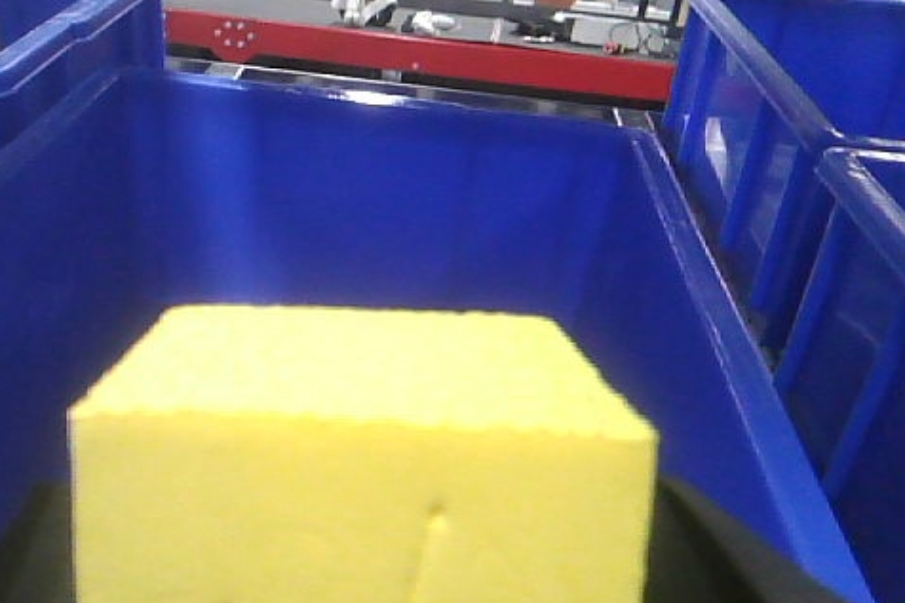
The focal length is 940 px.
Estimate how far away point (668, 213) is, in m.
0.501
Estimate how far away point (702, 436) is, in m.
0.385
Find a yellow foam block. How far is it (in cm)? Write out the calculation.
Pixel: (362, 524)
Endpoints: (77, 541), (645, 541)
Span in pixels = 645 - 77 = 568 px
Physical span ≈ 4.9 cm
Depth = focal length × physical span / span in pixels = 940 × 4.9 / 568 = 8.1 cm
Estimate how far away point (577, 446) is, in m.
0.078
